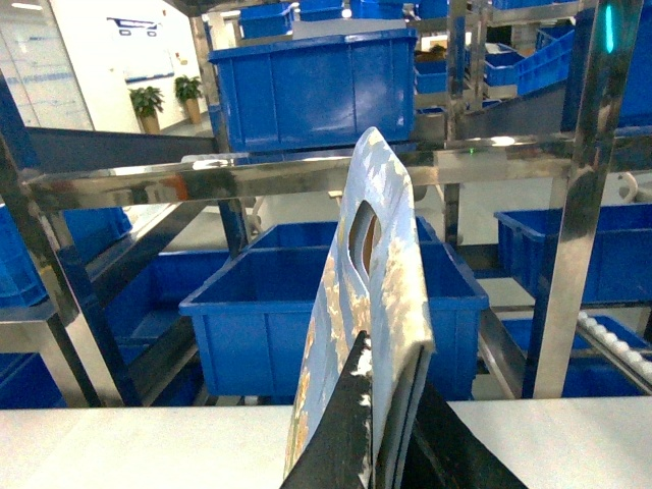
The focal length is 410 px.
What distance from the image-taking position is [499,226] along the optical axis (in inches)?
44.06

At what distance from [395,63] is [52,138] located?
0.524 metres

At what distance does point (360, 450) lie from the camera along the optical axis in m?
0.063

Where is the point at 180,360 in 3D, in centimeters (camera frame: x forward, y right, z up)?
(84.1, -32.2, -22.0)

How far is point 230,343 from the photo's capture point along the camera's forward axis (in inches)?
25.39

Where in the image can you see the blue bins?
(275, 341)

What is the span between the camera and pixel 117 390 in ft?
2.066

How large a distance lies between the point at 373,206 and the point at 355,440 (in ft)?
0.218

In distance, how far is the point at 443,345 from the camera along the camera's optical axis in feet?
1.976

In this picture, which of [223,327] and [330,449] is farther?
[223,327]

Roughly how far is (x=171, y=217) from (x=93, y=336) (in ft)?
1.223

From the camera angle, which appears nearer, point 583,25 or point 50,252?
point 583,25

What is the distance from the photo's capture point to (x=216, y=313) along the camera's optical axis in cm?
62.9

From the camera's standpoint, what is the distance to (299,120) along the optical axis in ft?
2.309

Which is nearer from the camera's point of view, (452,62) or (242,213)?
(452,62)

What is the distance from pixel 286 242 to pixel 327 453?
1161mm

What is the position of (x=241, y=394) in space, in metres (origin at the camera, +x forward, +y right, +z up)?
(0.673, -0.157, -0.233)

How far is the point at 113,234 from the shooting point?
0.831 metres
